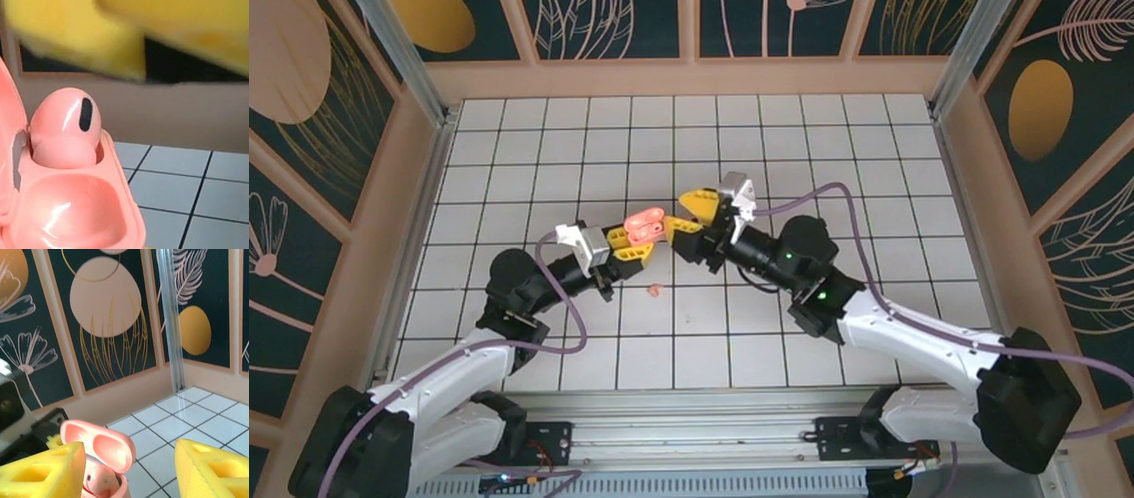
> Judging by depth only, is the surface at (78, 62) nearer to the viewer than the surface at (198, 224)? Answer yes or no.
yes
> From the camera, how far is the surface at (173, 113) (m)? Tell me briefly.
The camera depth at the surface at (173, 113) is 0.806 m.
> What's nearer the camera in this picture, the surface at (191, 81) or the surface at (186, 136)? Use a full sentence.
Comparing how far the surface at (191, 81) and the surface at (186, 136) are from the camera, the nearer is the surface at (191, 81).
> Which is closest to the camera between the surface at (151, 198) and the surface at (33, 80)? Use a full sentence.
Checking the surface at (151, 198) against the surface at (33, 80), the one with less depth is the surface at (151, 198).
